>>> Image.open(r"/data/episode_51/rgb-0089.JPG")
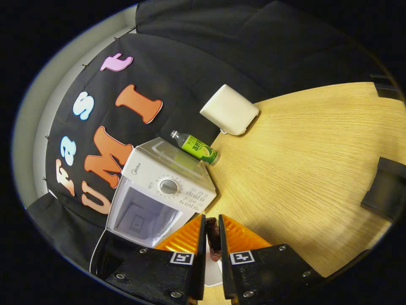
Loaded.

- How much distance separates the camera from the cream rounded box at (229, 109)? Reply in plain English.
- About 349 millimeters.
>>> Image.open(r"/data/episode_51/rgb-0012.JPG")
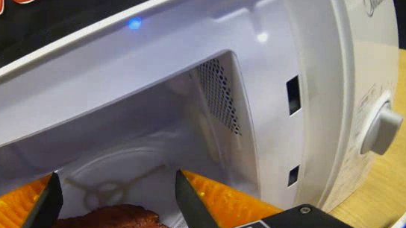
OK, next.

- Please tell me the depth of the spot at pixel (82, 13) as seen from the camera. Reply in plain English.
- The depth is 389 millimeters.
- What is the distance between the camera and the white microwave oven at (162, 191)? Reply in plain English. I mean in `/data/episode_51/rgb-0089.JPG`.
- The depth is 272 millimeters.
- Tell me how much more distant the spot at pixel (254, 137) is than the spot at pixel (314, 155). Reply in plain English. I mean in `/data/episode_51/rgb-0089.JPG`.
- The spot at pixel (254, 137) is farther by 190 millimeters.
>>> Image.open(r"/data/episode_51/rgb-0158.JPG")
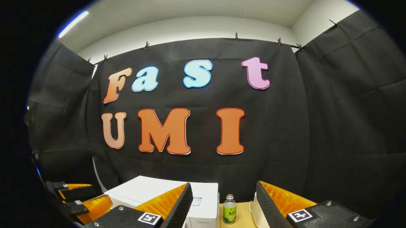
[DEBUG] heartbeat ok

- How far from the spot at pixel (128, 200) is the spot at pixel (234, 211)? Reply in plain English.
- About 412 millimeters apart.
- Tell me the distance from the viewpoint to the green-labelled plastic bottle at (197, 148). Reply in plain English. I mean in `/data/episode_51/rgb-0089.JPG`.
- Maybe 445 millimeters.
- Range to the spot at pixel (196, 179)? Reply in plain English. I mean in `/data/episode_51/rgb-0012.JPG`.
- I'd estimate 147 millimeters.
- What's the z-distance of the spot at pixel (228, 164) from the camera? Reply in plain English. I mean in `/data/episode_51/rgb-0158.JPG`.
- Close to 690 millimeters.
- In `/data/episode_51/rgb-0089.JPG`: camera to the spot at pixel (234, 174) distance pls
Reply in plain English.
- Roughly 323 millimeters from the viewpoint.
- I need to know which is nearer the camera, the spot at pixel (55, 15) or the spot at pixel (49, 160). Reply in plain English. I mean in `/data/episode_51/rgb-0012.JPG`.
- Closer: the spot at pixel (49, 160)
